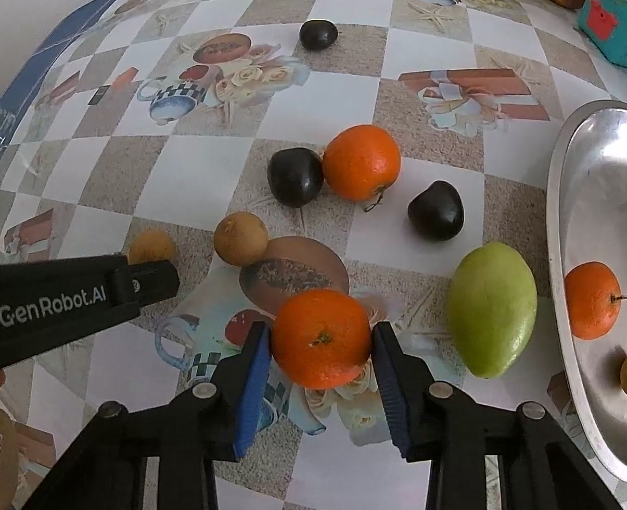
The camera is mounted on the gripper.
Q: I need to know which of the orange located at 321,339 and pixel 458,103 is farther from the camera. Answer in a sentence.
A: Depth comparison of the orange located at 321,339 and pixel 458,103: the farther is pixel 458,103.
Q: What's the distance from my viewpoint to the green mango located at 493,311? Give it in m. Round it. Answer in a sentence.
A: Measured from the camera, the green mango located at 493,311 is 0.10 meters away.
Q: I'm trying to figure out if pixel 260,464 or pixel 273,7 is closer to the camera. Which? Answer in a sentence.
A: From the camera's viewpoint, the closer of pixel 260,464 and pixel 273,7 is pixel 260,464.
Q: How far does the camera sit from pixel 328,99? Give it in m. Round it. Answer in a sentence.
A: In this image, the depth of pixel 328,99 is roughly 0.18 meters.
